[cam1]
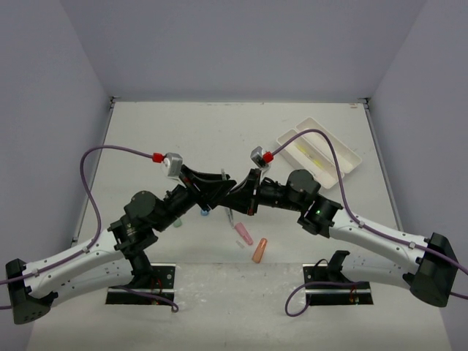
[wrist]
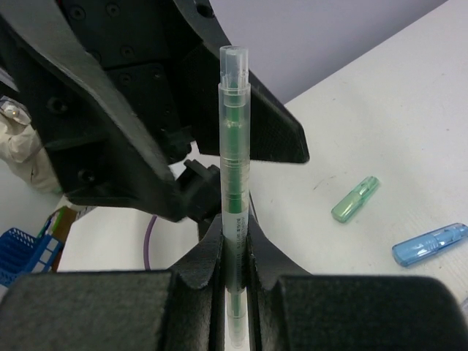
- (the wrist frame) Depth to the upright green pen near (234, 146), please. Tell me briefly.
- 3.4 in or so.
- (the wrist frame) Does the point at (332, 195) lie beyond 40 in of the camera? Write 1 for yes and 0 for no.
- 0
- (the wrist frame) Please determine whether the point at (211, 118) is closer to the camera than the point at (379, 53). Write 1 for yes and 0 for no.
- 1
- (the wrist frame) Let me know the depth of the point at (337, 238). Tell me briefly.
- Estimated at 16.3 in.
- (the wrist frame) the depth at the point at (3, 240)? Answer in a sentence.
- The point at (3, 240) sits about 75.0 in away.
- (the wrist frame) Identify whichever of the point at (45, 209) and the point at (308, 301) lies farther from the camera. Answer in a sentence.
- The point at (45, 209) is farther.
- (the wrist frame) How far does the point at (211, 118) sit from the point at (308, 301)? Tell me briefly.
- Looks like 4.6 in.
